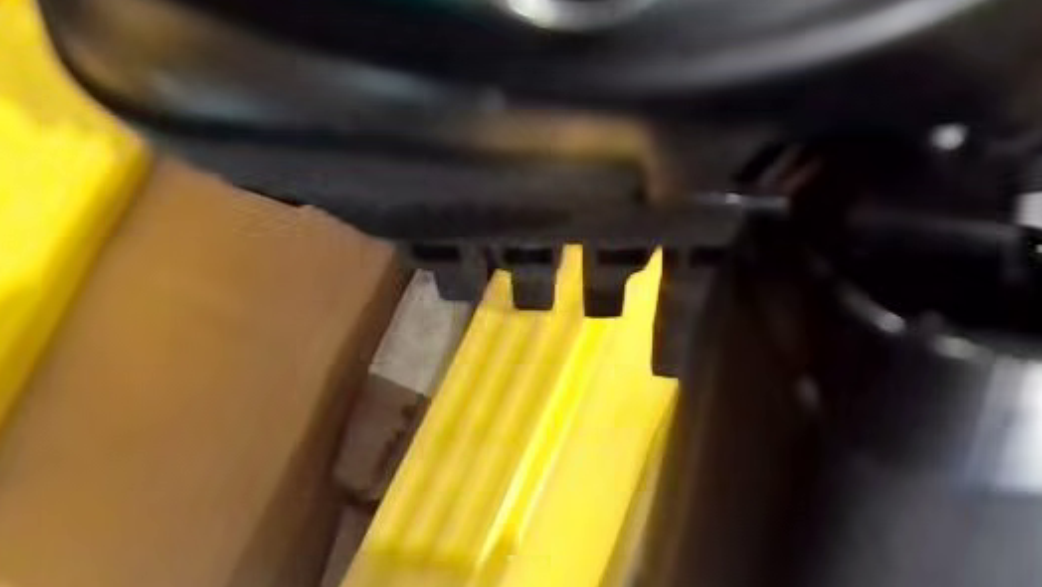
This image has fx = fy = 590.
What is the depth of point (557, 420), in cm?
21.1
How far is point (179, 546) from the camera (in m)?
0.438
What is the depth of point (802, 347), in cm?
4.8
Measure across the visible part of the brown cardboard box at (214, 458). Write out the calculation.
Real span ≈ 28.3 cm
Edge pixels: (43, 364), (334, 524)
Span in pixels = sqrt((334 - 43)^2 + (524 - 364)^2) = 332 px
